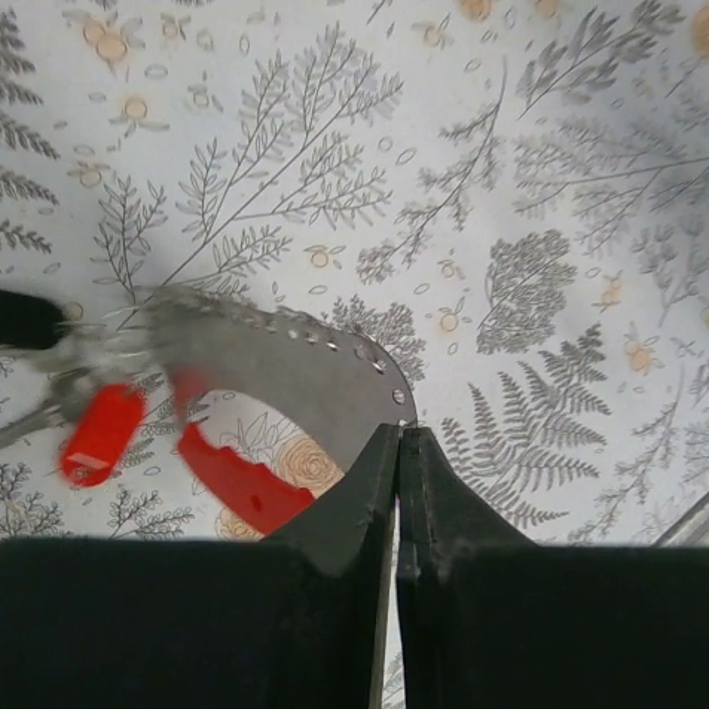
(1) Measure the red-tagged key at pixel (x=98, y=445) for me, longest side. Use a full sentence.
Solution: Measured end to end, the red-tagged key at pixel (x=98, y=445) is approximately 49 mm.
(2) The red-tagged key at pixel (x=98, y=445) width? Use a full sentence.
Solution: From the image, the width of the red-tagged key at pixel (x=98, y=445) is estimated at 21 mm.
